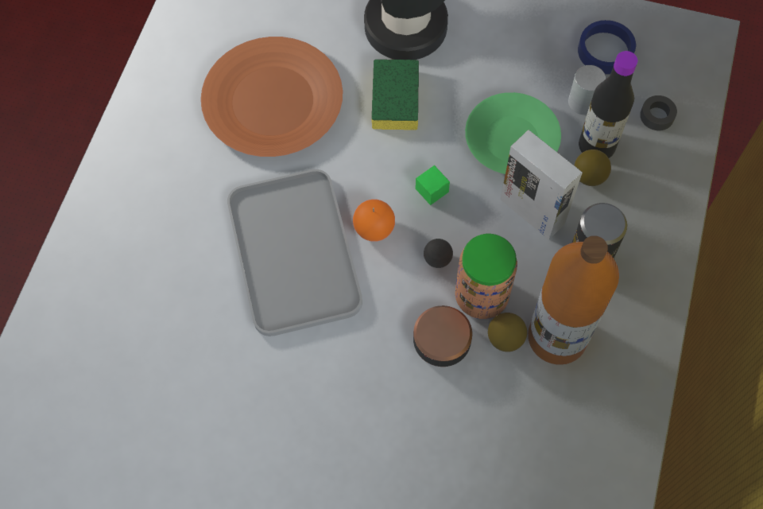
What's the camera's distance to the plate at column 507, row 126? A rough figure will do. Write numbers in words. Five feet.
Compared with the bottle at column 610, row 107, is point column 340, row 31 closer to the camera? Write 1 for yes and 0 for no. 0
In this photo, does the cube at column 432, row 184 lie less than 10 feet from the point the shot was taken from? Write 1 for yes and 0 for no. 1
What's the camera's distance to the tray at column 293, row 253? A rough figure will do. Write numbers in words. Five feet.
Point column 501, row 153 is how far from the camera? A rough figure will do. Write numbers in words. Five feet.
